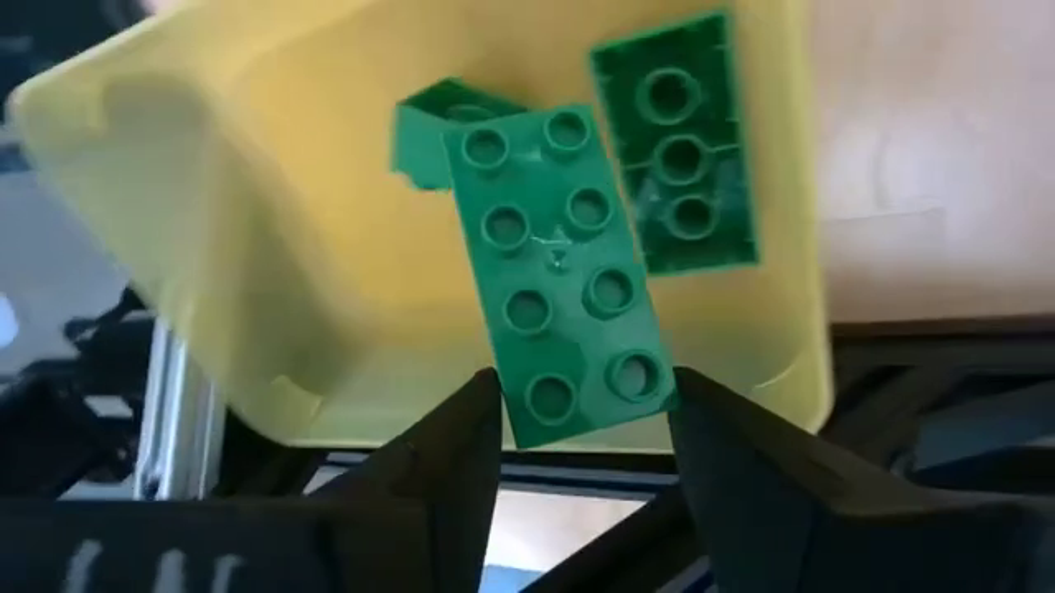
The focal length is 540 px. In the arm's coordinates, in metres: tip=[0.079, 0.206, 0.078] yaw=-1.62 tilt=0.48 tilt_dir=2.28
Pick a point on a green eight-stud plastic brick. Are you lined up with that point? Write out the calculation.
Green eight-stud plastic brick: at (553, 264)
Spot straight below the gripper: (582, 390)
Error right in the image: about -0.010 m
Error up in the image: about 0.024 m
Image right, in the arm's axes = (cos(yaw), sin(yaw)) = (cos(-1.62), sin(-1.62)) = (-0.049, -0.999)
Image up, in the arm's axes = (-sin(yaw), cos(yaw)) = (0.999, -0.049)
Move = error right * image right + error up * image up = -0.010 * (-0.049, -0.999) + 0.024 * (0.999, -0.049) = (0.024, 0.009) m
Target = tip + move = (0.079, 0.206) + (0.024, 0.009) = (0.103, 0.215) m
Distance to move = sqrt(0.024^2 + 0.009^2) = 0.026 m
Lined up (within 0.02 m)? 0.026 >= 0.02, so no
